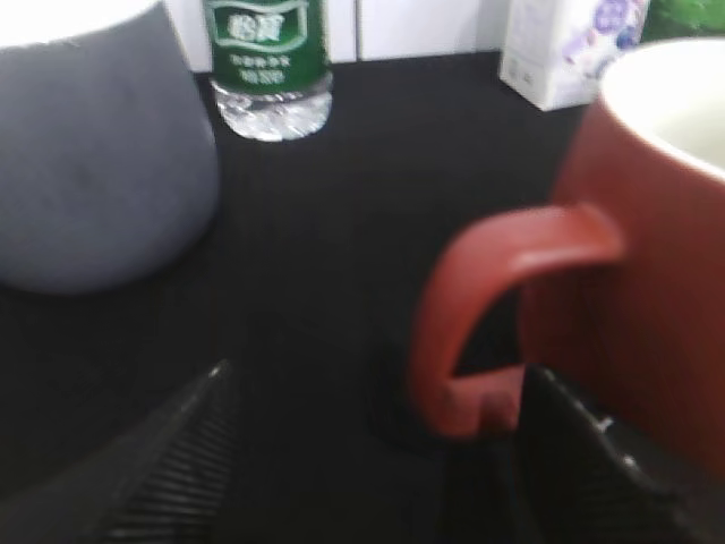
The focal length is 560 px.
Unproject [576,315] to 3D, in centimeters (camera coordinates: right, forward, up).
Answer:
(4.8, 12.7, -1.4)

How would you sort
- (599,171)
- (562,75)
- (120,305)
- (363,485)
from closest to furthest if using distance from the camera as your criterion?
1. (599,171)
2. (363,485)
3. (120,305)
4. (562,75)

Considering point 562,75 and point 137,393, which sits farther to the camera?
point 562,75

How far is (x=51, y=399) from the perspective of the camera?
0.512ft

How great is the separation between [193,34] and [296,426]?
26.1cm

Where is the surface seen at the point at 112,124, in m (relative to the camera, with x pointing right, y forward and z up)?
(-0.070, 0.157, 0.036)

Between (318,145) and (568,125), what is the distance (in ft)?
0.422

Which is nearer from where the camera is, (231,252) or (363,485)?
(363,485)

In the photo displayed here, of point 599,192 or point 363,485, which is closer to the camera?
point 599,192

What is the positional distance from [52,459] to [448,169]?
0.184 metres

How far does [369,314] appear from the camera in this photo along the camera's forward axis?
0.180 metres

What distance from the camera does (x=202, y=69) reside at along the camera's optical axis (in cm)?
33.8

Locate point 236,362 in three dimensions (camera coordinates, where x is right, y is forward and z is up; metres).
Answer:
(-0.038, 0.165, -0.032)

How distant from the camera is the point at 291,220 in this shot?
222mm

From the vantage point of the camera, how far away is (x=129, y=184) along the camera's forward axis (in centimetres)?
16.7

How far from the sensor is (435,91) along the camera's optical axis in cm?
32.2

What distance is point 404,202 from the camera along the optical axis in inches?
9.14

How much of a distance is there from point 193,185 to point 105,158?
0.112 feet

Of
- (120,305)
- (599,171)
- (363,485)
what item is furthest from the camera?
(120,305)

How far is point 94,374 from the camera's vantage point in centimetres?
16.3

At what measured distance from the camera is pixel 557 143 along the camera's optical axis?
0.272 metres

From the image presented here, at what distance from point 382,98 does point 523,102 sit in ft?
0.258

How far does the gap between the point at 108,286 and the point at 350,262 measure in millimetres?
81
